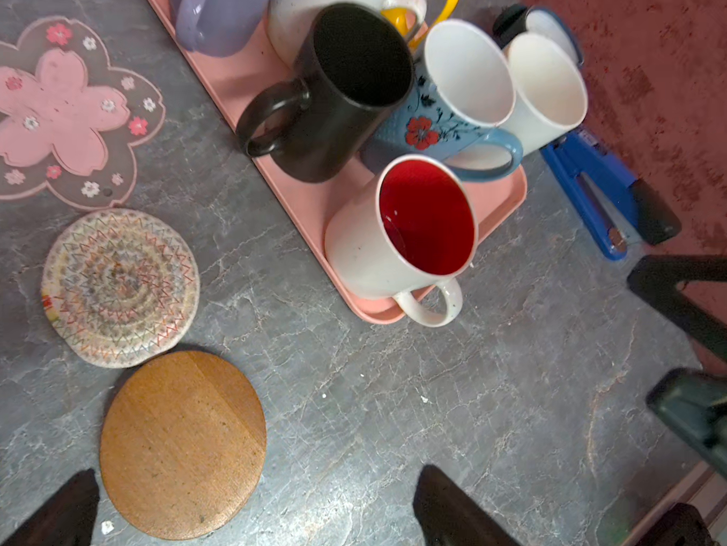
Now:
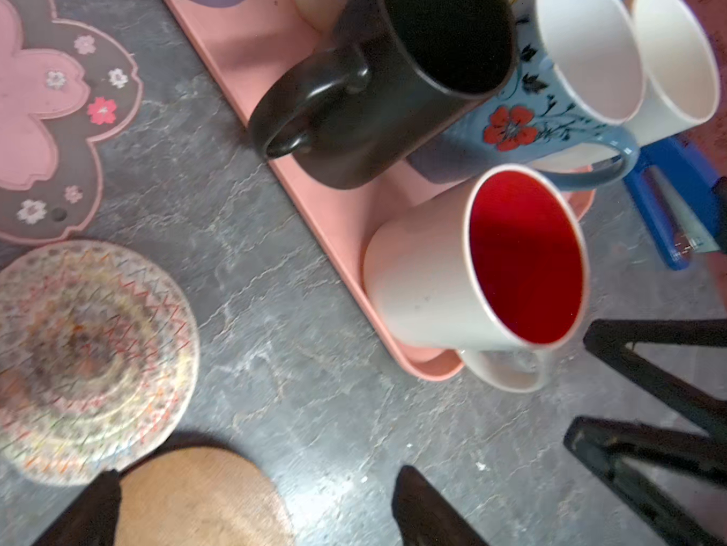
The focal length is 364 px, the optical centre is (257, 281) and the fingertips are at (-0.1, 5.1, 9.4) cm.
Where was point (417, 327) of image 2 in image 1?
[358, 273]
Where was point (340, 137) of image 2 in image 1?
[301, 142]
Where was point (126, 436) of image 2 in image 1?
[147, 339]
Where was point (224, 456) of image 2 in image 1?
[216, 359]
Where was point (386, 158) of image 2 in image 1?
[338, 158]
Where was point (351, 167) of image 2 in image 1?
[314, 166]
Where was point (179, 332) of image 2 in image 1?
[186, 273]
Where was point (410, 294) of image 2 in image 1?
[351, 249]
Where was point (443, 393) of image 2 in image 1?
[391, 339]
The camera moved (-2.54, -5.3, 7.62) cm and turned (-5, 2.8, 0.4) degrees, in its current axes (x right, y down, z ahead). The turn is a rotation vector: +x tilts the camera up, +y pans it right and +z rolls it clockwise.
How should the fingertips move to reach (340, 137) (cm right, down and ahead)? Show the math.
Same point in image 1: (301, 142)
Lens distortion: small
With the camera's turn undone = (301, 142) rotated by (5, -2.8, -0.4) degrees = (283, 105)
Disparity in x = 283 - 340 = -57 px
Pixels from centre = 283 - 257 = 26 px
Depth = (focal length × move right - pixels from centre × move ahead) / disparity = (364 × (-2.54) - 26 × 7.62) / (-57) = (-924.56 - 198.12) / (-57) = -1122.68 / (-57) = 19.7 cm
Right of the camera ≈ 4.5 cm
Down from the camera ≈ -7.2 cm
From the fingertips = (right, down, depth) - fingertips = (4.5, -7.2, 19.7) - (-0.1, 5.1, 9.4) = (4.6, -12.3, 10.3) cm
Would closing now pinch that exact spot? no
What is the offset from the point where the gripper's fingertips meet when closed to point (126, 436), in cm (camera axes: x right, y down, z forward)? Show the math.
Same point in image 1: (147, 339)
Lens distortion: small
With the camera's turn undone = (147, 339) rotated by (5, -2.8, -0.4) degrees = (129, 308)
Disparity in y = 308 - 436 = -128 px
Pixels from centre = 308 - 281 = 27 px
Depth = (focal length × move down - pixels from centre × move ahead) / disparity = (364 × (-5.3) - 27 × 7.62) / (-128) = (-1929.2 - 205.74) / (-128) = -2134.94 / (-128) = 16.7 cm
Right of the camera ≈ -6.0 cm
Down from the camera ≈ 6.7 cm
From the fingertips = (right, down, depth) - fingertips = (-6.0, 6.7, 16.7) - (-0.1, 5.1, 9.4) = (-5.9, 1.6, 7.3) cm
Would closing now pinch that exact spot? no
